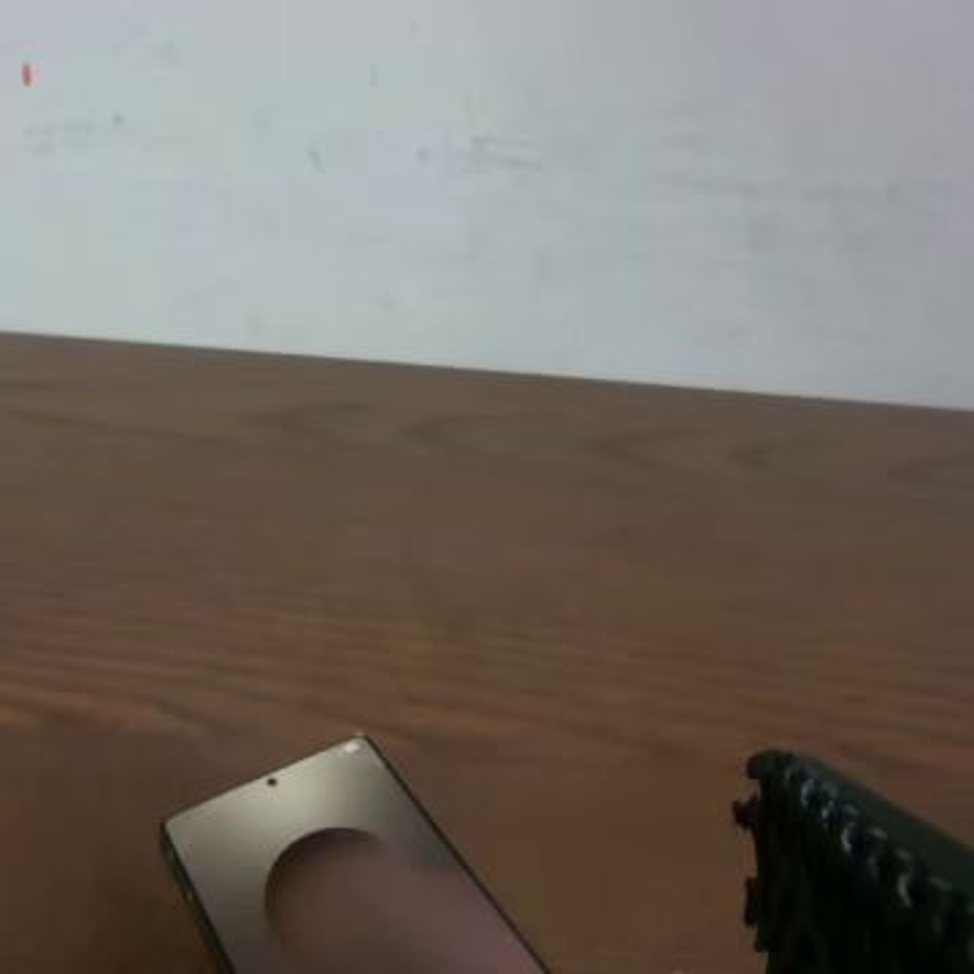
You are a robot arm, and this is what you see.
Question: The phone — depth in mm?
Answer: The phone sits 269 mm from the camera.

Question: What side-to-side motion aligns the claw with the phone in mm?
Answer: The left/right displacement of the phone relative to the tool tip is 13 mm to the left.

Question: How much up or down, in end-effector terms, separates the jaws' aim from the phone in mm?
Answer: Viewed through the wrist-mounted camera, the phone is displaced vertically from the gripper's boresight by 155 mm down.

